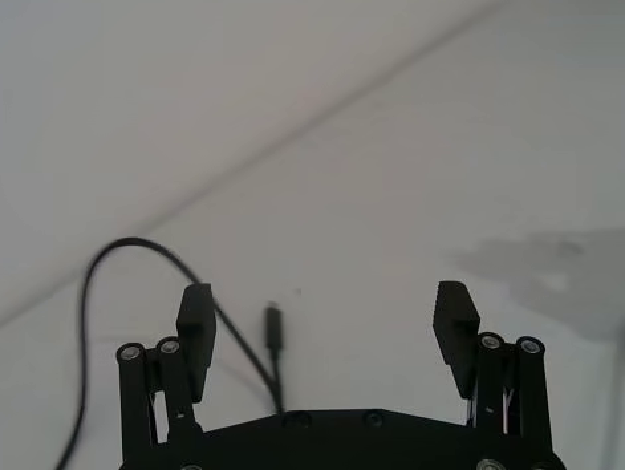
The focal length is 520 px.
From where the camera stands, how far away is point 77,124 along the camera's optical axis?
1.317 feet

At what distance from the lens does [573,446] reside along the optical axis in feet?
0.766

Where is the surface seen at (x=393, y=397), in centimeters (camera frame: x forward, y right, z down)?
(27.7, 4.3, 8.6)

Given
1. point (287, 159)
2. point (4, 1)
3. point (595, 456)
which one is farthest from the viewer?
point (287, 159)

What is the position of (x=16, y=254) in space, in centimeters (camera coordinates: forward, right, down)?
(39.3, -22.4, 1.5)

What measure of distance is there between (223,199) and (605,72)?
37.6 cm

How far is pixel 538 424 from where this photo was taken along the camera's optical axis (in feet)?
0.404

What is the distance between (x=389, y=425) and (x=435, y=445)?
0.033ft

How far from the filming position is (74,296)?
42.4 centimetres

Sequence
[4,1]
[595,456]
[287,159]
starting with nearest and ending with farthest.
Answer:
[595,456], [4,1], [287,159]

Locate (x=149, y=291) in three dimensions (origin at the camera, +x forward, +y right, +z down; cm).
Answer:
(41.5, -13.0, 4.5)

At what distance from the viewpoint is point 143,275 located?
1.410 feet

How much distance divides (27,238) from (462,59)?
48.6 cm

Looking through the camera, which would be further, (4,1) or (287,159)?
(287,159)

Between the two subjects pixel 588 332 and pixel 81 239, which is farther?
pixel 81 239

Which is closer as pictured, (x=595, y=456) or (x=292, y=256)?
(x=595, y=456)

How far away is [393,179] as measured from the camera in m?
0.427

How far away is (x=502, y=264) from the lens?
1.056ft

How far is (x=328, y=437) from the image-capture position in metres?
0.108

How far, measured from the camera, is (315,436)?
108mm

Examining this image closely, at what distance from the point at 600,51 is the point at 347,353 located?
431 millimetres

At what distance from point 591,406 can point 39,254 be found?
38.4cm

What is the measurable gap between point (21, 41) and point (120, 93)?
0.259 ft
